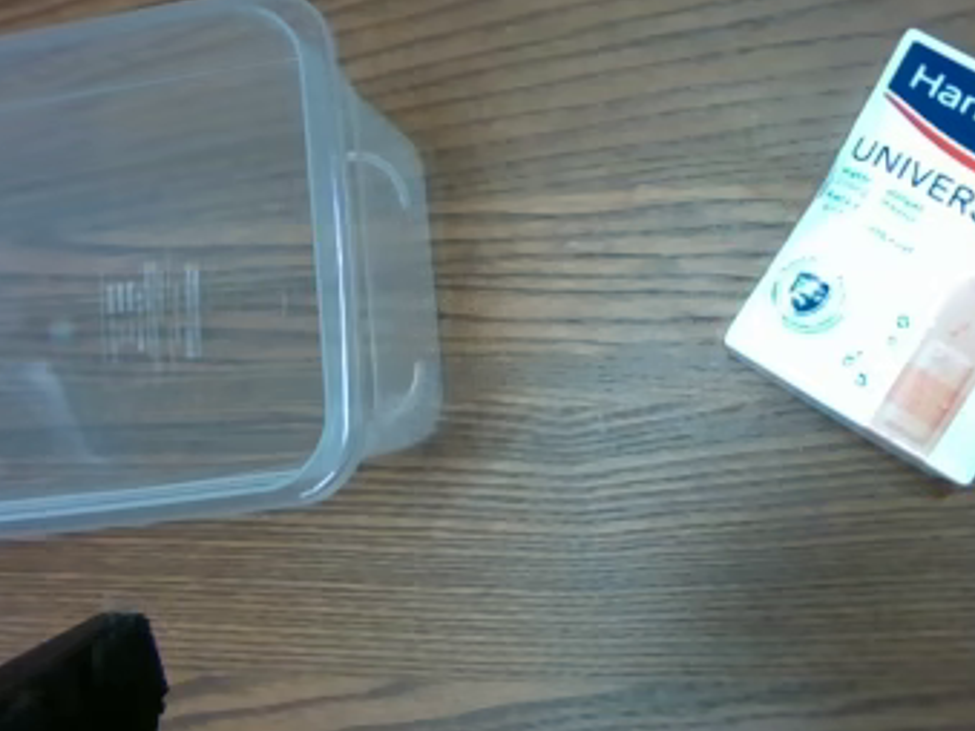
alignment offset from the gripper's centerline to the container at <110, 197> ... Left by 186 millimeters / down by 32 millimeters
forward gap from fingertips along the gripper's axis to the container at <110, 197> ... 271 millimeters
